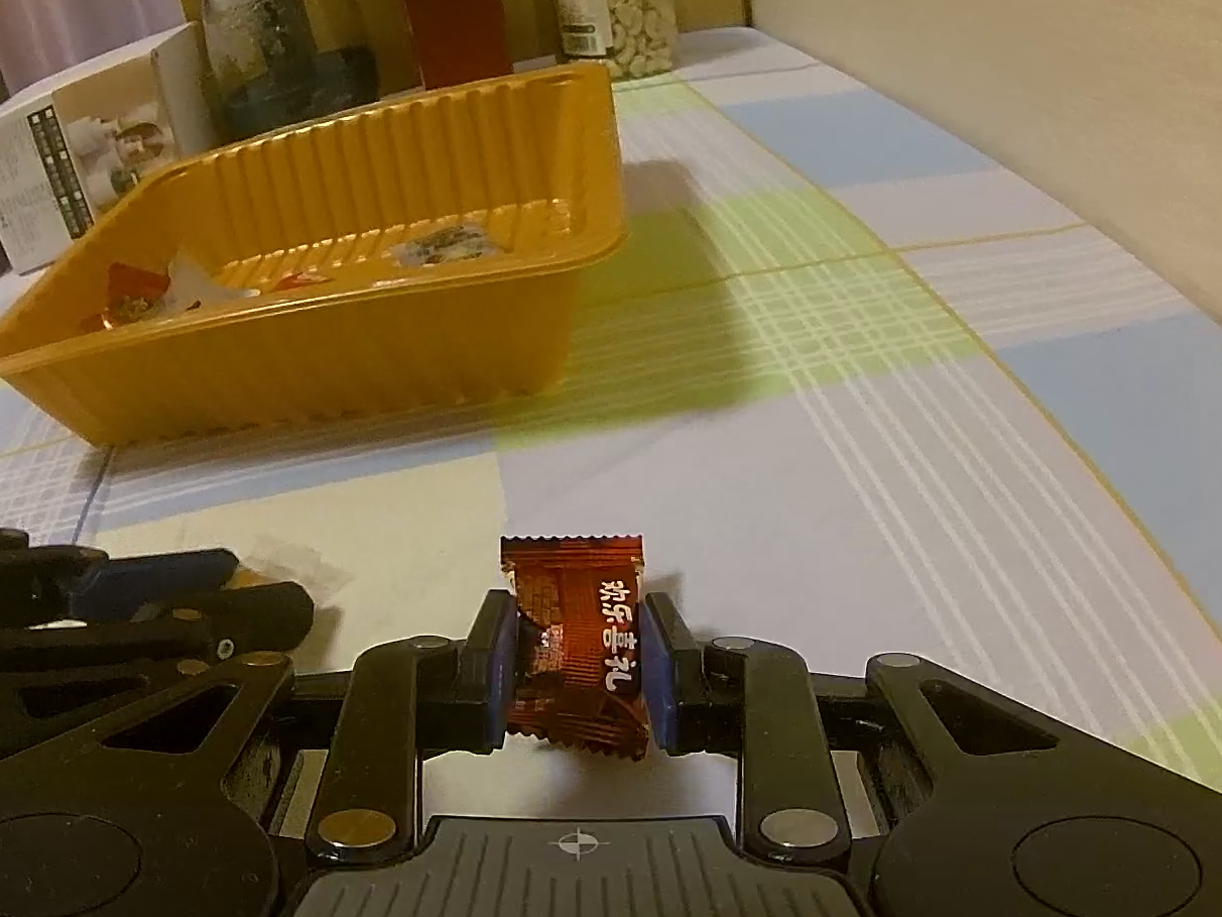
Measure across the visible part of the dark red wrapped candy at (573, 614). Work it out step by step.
Physical span ~ 4.3 cm
Edge pixels: (571, 537), (577, 749)
Apparent span = sqrt((577 - 571)**2 + (749 - 537)**2) = 212 px
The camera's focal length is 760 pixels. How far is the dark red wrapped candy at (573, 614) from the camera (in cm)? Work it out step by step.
Distance from the camera = focal length * physical span / apparent span = 760 * 4.3 / 212 = 15.4 cm
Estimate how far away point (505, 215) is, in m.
0.382
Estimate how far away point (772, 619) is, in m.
0.182
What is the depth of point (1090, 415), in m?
0.212
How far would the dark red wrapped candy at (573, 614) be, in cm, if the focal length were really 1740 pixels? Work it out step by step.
Distance from the camera = focal length * physical span / apparent span = 1740 * 4.3 / 212 = 35.3 cm
